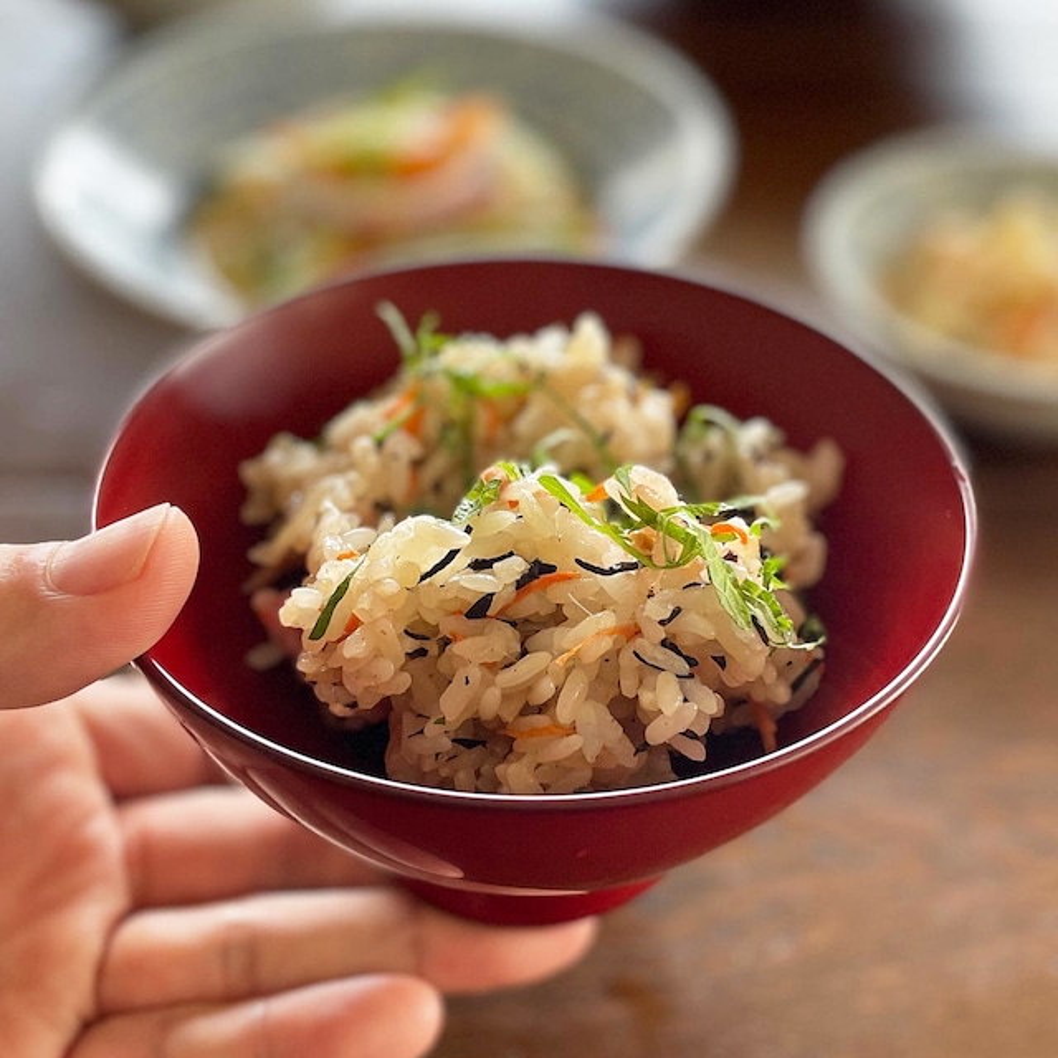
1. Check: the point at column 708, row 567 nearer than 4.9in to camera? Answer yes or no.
No
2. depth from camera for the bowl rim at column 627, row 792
9.3in
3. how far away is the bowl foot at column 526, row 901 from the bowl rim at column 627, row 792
2.3in
